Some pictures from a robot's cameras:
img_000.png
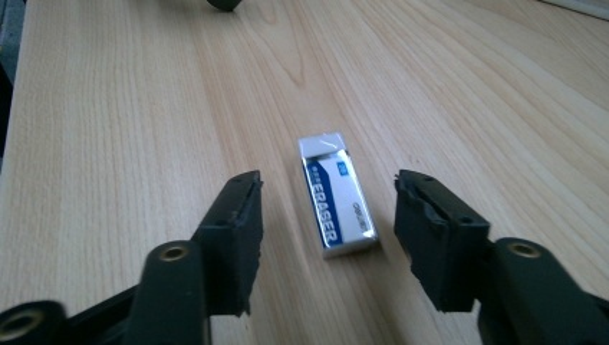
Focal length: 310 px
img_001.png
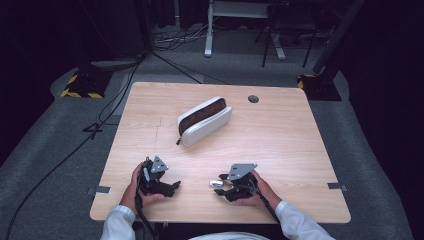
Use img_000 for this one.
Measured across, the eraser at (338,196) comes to 1.7 cm.
